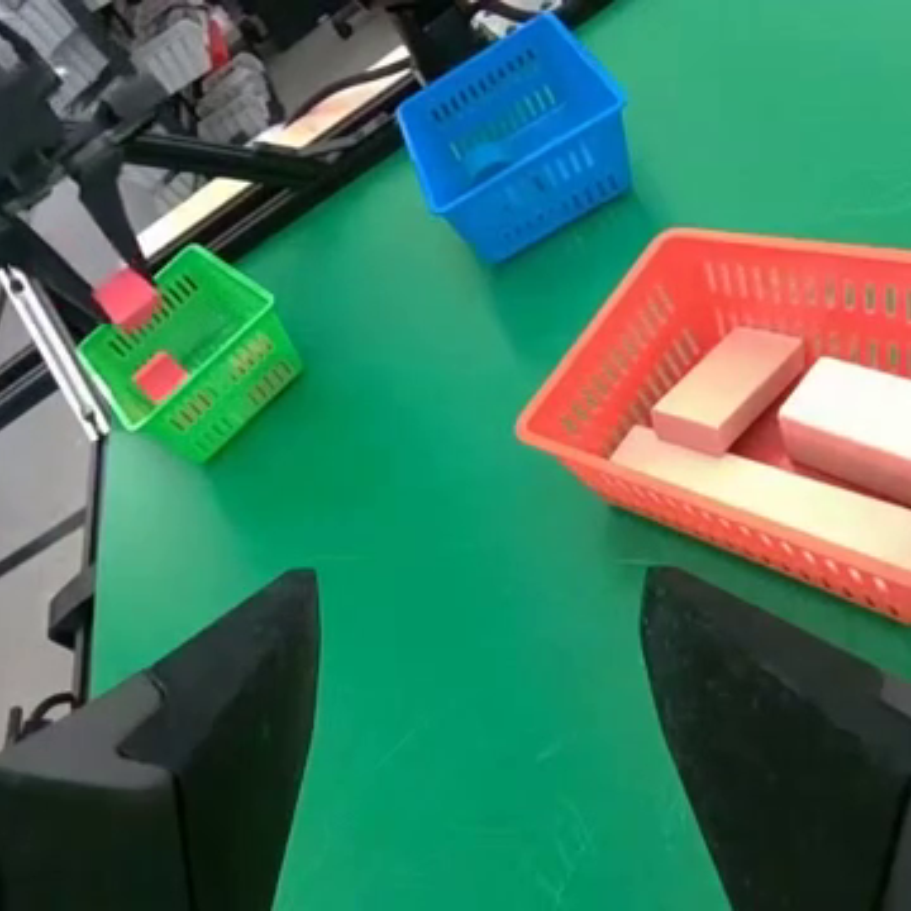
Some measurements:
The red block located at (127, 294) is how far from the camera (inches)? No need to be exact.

19

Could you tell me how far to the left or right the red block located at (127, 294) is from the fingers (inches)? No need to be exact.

left by 7

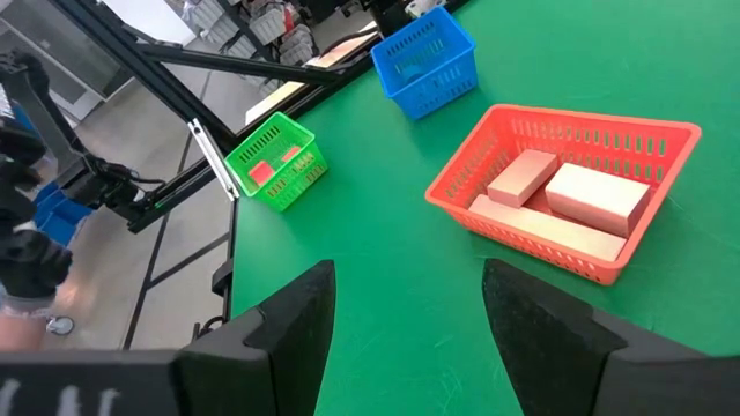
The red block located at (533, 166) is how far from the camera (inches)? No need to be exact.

12

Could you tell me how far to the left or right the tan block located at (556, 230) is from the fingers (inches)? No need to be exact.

right by 5

